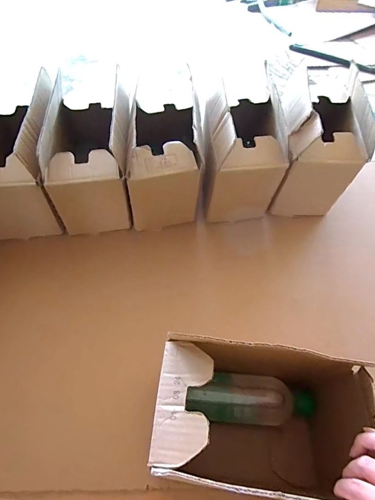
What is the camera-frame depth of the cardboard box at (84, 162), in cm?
60.1
